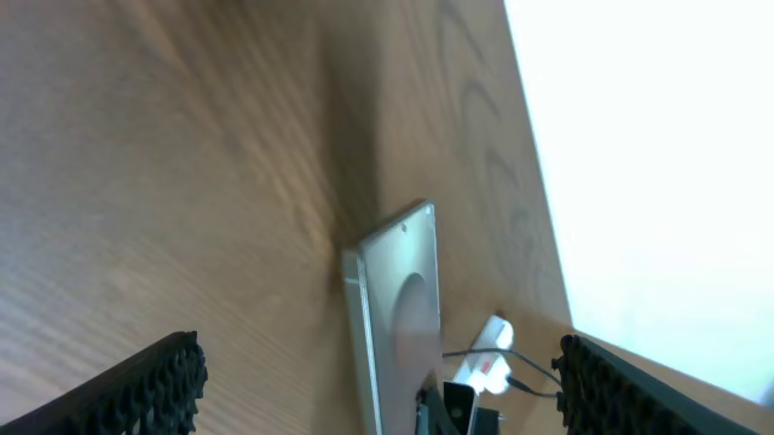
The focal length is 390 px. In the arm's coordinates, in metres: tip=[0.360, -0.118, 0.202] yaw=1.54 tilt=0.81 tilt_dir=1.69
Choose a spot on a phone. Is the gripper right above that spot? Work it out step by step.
Phone: pixel (461, 396)
Where the gripper would land: (132, 188)
Error right in the image ≈ 0.143 m
Error up in the image ≈ -0.155 m
Image right, in the arm's axes = (cos(yaw), sin(yaw)) = (cos(1.54), sin(1.54)) = (0.031, 1.000)
Image up, in the arm's axes = (-sin(yaw), cos(yaw)) = (-1.000, 0.031)
Move = error right · image right + error up · image up = 0.143 · (0.031, 1.000) + (-0.155) · (-1.000, 0.031) = (0.159, 0.138) m
Target = tip + move = (0.360, -0.118) + (0.159, 0.138) = (0.519, 0.020) m
Distance to move = √(0.159² + 0.138²) = 0.211 m
Lined up (within 0.02 m)? 0.211 ≥ 0.02, so no
